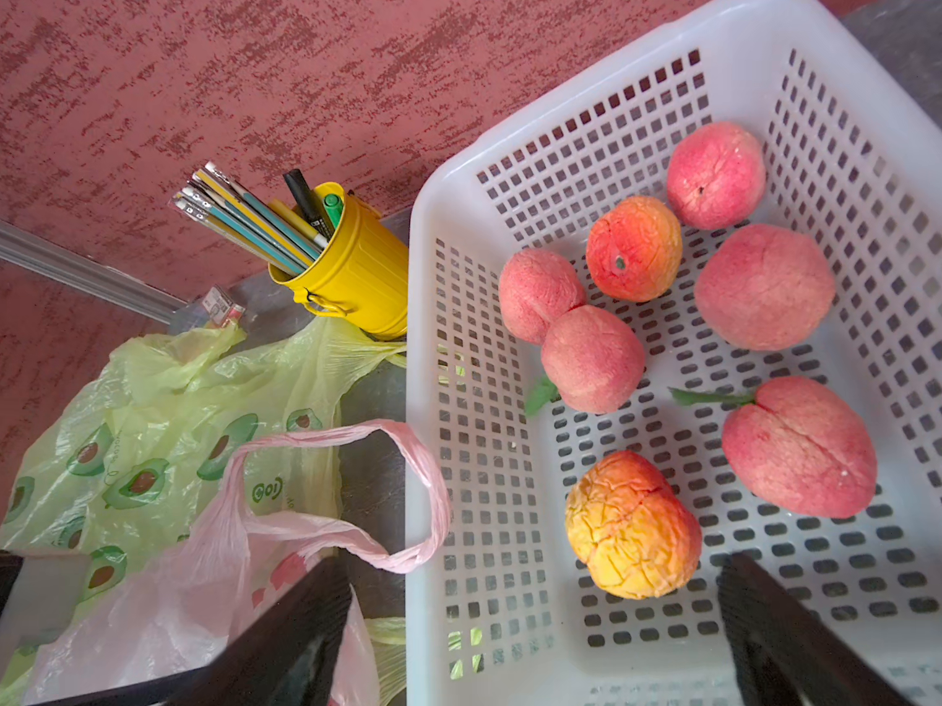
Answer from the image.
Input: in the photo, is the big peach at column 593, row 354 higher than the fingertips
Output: Yes.
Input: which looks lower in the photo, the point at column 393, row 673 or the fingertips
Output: The point at column 393, row 673 is lower in the photo.
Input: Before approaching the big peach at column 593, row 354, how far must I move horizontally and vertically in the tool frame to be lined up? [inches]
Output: It's 1.5 in right and 1.1 in down in the gripper's frame.
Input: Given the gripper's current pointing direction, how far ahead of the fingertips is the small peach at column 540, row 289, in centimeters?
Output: About 20.5 cm, forward only.
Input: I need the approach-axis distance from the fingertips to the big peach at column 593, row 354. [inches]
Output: The big peach at column 593, row 354: 6.2 in.
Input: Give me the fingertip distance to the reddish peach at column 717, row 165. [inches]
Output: My estimate: 10.0 in.
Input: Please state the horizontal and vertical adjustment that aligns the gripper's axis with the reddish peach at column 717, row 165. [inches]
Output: Go 4.6 in right and 2.6 in up.
